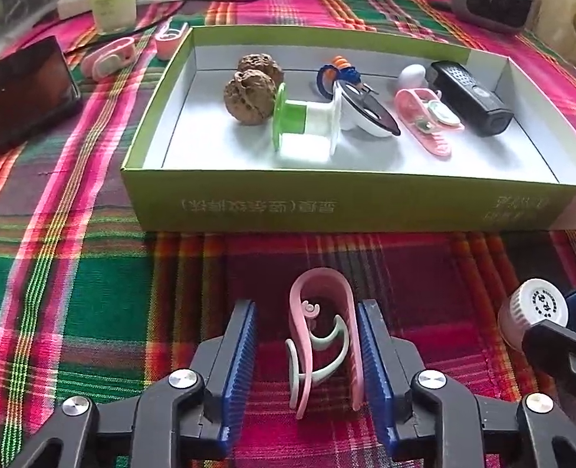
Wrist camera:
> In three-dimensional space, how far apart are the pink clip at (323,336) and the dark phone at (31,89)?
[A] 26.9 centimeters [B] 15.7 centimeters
A
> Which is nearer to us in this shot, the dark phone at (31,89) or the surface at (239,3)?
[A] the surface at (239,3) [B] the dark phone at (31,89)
B
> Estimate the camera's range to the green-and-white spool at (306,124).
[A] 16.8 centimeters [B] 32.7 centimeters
A
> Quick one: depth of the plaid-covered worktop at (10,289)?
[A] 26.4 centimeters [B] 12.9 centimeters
B
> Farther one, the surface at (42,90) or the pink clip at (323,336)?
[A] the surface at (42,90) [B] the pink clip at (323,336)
A
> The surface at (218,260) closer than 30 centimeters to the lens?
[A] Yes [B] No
A
